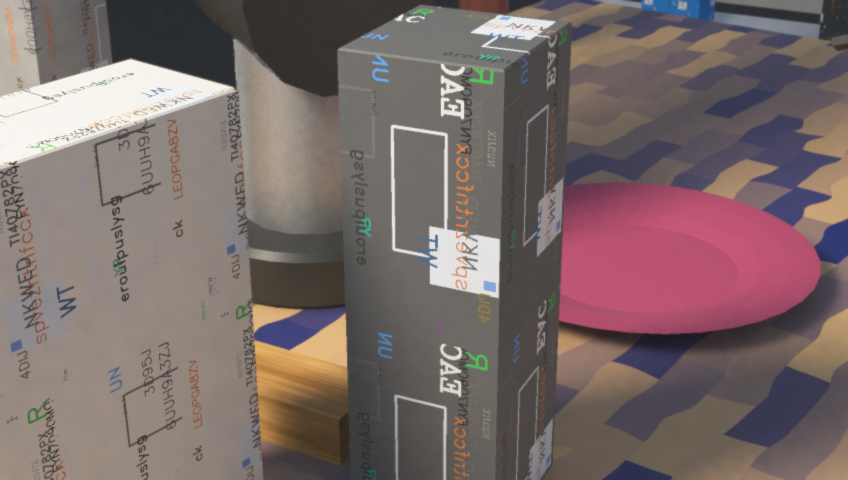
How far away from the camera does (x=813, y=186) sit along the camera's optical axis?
0.909m

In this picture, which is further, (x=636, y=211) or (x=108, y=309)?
(x=636, y=211)

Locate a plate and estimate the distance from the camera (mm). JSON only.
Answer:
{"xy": [676, 260], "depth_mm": 791}

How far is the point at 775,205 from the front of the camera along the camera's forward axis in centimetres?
87.8

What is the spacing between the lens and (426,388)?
20.67 inches

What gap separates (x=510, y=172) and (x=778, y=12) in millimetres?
3651

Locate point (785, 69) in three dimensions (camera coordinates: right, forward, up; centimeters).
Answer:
(31.8, 115.7, 15.0)

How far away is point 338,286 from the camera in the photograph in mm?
735

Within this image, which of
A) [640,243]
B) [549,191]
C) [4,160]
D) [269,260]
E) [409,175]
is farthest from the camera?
[640,243]

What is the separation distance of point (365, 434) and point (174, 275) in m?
0.117

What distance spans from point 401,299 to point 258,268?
0.235m

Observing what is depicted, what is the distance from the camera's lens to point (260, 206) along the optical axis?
75.7cm

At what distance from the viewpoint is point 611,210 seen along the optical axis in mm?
849

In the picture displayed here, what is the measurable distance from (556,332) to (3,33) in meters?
0.397

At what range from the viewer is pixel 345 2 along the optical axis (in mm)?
685

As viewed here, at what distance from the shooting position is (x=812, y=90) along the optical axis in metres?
1.103

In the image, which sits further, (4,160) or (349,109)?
(349,109)

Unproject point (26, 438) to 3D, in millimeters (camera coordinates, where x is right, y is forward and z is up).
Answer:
(-135, 446, -67)
